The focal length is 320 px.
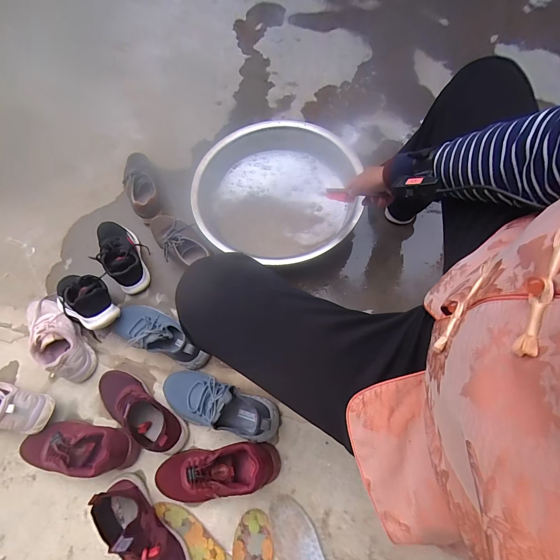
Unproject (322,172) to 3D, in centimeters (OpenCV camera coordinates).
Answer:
(12.6, -31.9, 93.5)

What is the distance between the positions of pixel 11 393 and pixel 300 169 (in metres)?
0.901

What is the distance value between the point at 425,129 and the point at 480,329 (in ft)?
1.741

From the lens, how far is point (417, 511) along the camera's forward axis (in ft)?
1.059

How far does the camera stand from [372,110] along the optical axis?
104.5 centimetres

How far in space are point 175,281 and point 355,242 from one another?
0.520m

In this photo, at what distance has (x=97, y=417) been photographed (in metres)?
0.754

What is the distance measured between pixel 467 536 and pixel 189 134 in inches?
49.31

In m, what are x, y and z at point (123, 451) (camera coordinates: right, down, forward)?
(-0.334, 0.365, 0.671)

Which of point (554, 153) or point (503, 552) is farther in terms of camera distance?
point (554, 153)

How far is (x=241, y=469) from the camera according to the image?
2.173 ft

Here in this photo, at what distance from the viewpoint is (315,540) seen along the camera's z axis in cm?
63.2

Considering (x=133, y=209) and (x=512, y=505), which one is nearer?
(x=512, y=505)

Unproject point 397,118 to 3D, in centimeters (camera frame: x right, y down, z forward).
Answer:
(39.7, -54.4, 106.3)

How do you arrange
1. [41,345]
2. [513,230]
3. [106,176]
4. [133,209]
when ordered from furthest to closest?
[106,176]
[133,209]
[41,345]
[513,230]

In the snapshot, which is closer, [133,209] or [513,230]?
[513,230]

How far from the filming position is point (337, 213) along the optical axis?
34.87 inches

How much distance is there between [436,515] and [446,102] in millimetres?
610

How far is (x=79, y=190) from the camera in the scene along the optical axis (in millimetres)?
1120

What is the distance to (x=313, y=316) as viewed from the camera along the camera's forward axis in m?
0.410

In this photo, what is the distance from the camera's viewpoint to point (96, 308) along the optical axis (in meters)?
0.745

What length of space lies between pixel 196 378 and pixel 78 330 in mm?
369

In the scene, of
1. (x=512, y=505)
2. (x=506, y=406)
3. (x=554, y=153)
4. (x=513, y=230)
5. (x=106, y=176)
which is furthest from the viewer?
(x=106, y=176)
